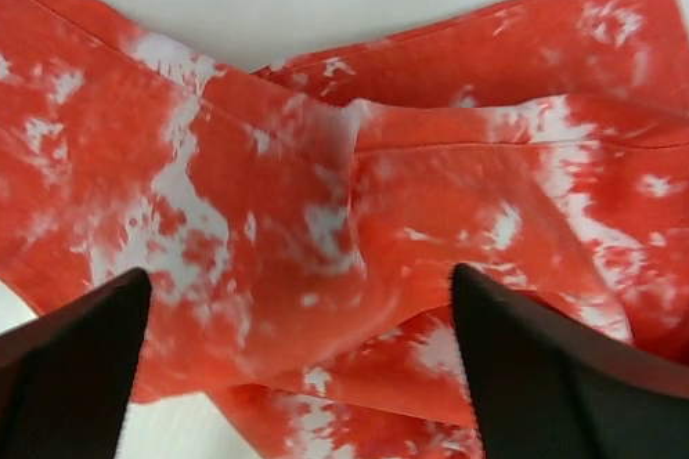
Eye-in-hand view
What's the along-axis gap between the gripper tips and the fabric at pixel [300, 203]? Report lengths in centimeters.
7.8 cm

